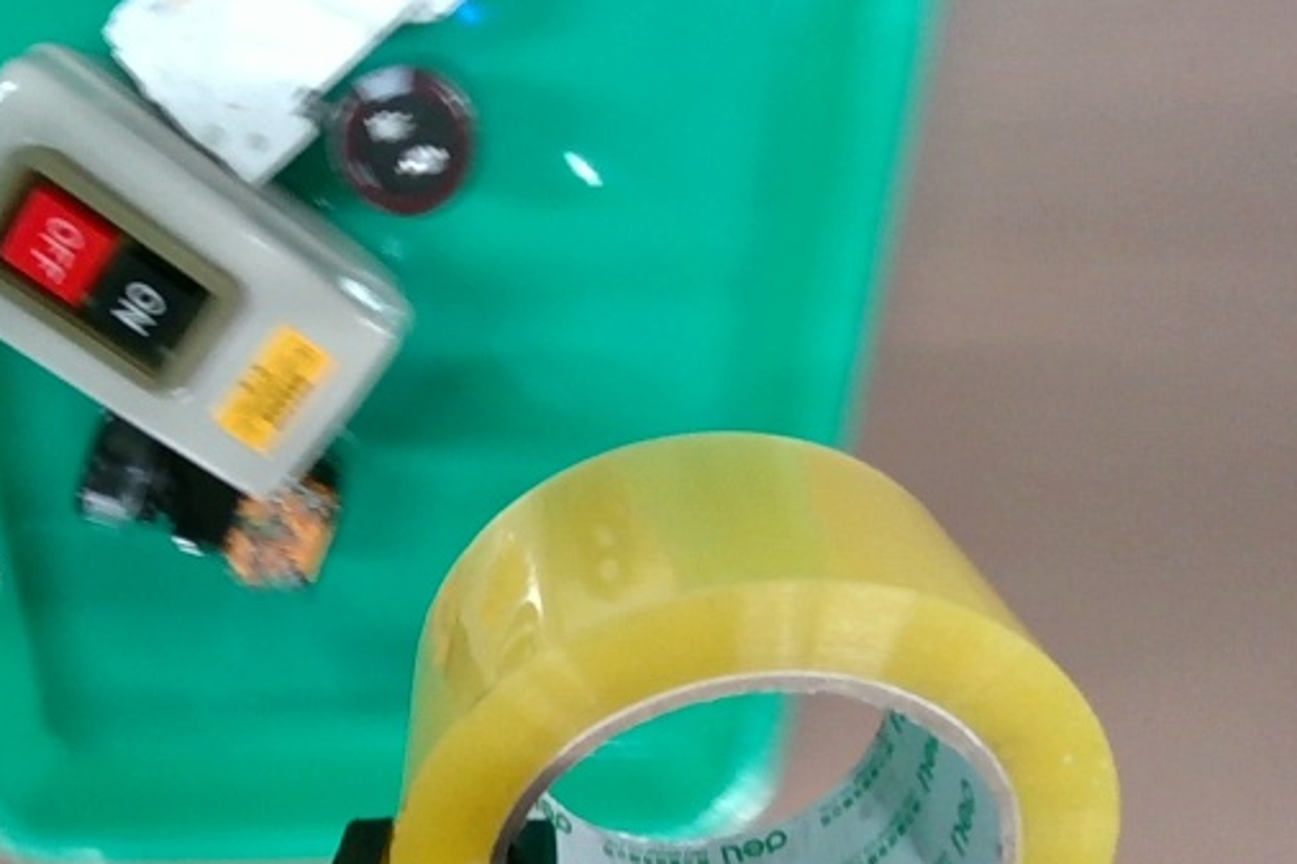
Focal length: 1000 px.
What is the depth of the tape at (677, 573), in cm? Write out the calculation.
Real size ≈ 9.7 cm
Edges: (412, 738), (1107, 746)
Size in the image = √((1107 − 412)² + (746 − 738)²) = 695 px
Depth = focal length × real size / size in the image = 1000 × 9.7 / 695 = 14.0 cm
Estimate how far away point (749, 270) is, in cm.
26.9
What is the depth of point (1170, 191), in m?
0.269
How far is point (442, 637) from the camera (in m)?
0.153
